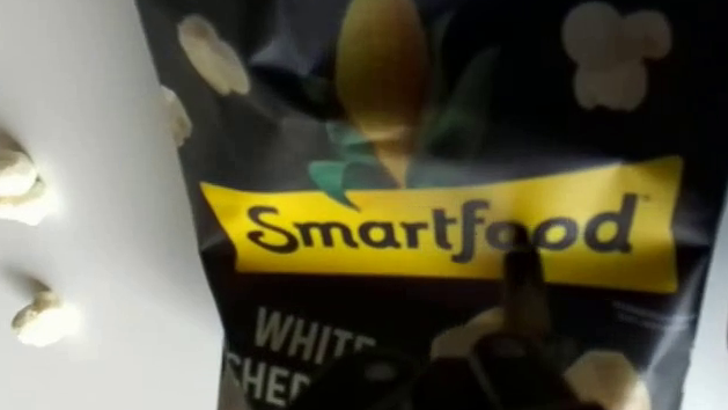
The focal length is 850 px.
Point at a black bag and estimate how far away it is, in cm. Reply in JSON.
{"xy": [428, 66], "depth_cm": 14.1}
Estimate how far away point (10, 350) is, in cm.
32.1
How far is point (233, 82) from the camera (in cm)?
15.2
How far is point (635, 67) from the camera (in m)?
0.136
